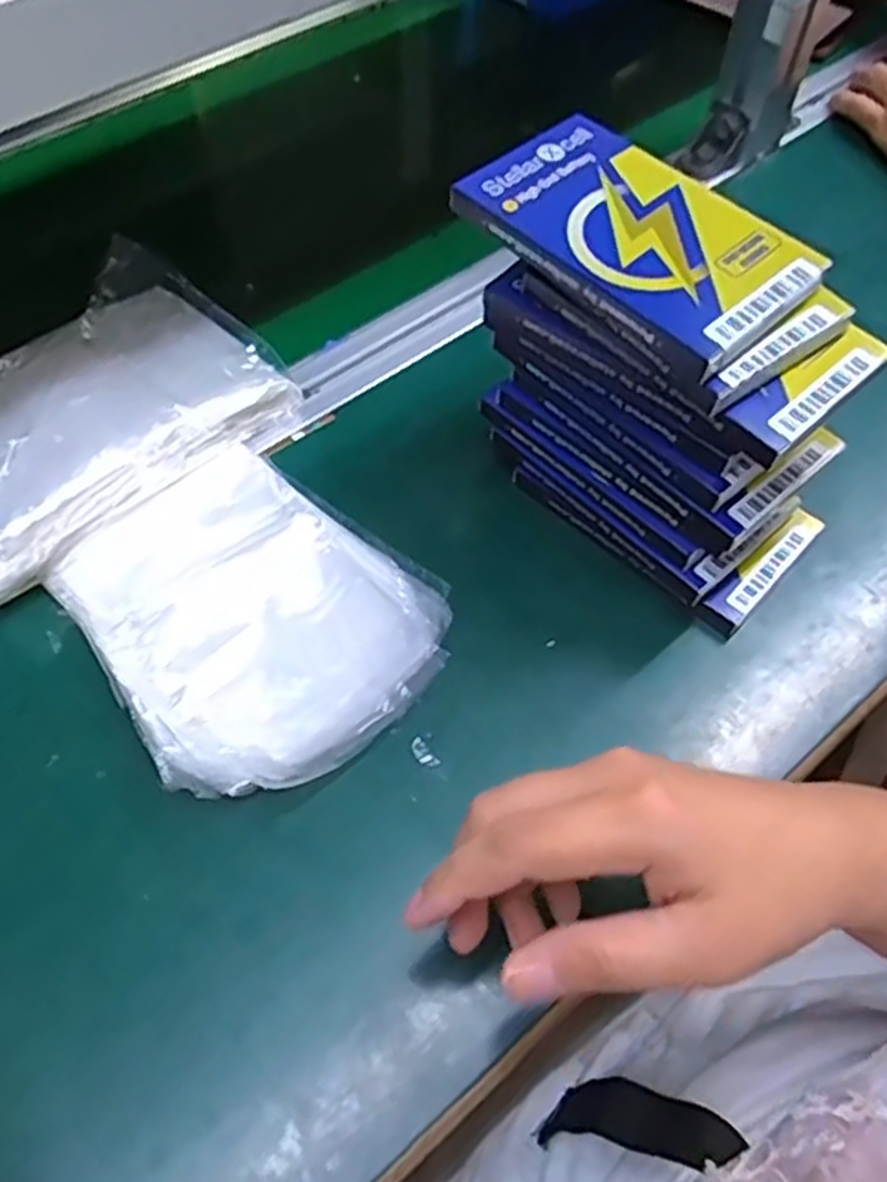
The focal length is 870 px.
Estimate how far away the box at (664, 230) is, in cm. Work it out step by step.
Edges: (518, 145), (769, 327)
Real size ≈ 12.4 cm
Size in pixels = √((769 − 518)² + (327 − 145)²) = 310 px
Depth = focal length × real size / size in pixels = 870 × 12.4 / 310 = 34.8 cm
